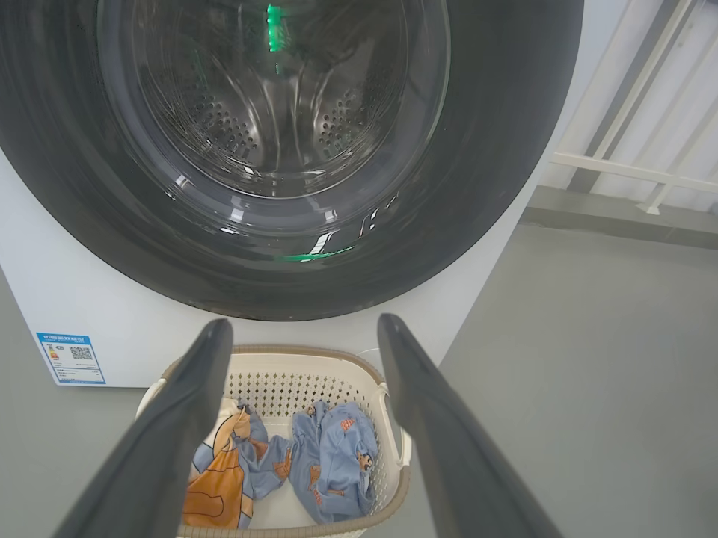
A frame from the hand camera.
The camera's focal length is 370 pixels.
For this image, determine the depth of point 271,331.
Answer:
Around 19.1 in
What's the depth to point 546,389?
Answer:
Around 28.5 in
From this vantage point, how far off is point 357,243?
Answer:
Around 15.3 in
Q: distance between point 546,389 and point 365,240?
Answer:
Around 21.2 in
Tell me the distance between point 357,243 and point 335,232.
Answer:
Around 1.1 in
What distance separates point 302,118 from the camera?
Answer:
Around 14.6 in
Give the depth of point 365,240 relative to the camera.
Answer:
Around 15.3 in
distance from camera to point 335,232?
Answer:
Around 15.6 in
